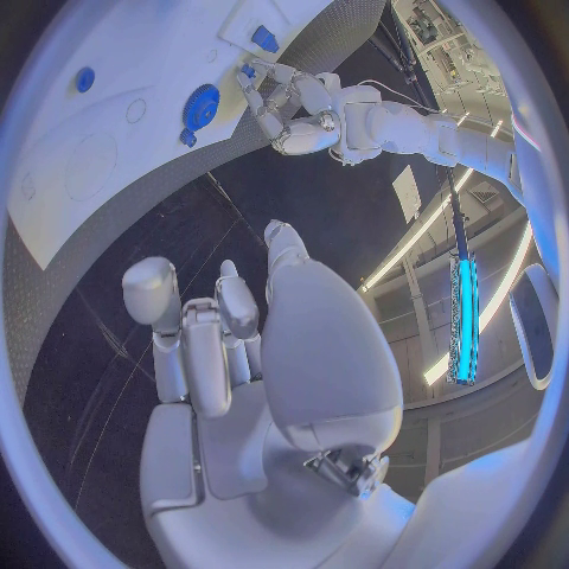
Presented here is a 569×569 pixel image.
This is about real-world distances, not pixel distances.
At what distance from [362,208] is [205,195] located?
0.971m

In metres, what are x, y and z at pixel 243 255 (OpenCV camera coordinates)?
(-0.222, -0.141, 0.974)

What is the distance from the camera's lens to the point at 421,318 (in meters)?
1.729

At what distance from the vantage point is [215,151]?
0.296 m

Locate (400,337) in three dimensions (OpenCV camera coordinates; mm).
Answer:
(2089, 742, 2241)

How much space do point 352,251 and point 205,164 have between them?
1009 millimetres

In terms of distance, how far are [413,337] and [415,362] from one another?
348 mm

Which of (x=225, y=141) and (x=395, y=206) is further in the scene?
(x=395, y=206)

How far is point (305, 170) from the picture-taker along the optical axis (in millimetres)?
826

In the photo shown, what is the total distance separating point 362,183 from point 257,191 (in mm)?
657

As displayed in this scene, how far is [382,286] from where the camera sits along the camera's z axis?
2.605 meters

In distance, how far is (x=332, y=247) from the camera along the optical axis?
1045 mm

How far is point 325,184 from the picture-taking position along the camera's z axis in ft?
2.830

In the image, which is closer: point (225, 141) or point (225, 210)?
point (225, 141)

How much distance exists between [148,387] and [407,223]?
5.664 feet

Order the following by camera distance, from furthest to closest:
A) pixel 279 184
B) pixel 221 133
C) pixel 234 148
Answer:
pixel 279 184 → pixel 234 148 → pixel 221 133

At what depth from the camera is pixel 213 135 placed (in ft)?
0.795

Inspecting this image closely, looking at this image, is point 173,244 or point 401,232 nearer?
point 173,244

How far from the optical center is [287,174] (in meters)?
0.840

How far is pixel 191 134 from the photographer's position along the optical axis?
0.557 feet

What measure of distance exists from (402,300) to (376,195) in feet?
7.262

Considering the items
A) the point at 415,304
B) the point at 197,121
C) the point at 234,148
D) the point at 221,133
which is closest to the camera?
the point at 197,121

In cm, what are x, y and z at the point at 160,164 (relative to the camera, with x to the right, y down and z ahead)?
(-17.6, -14.2, 17.2)
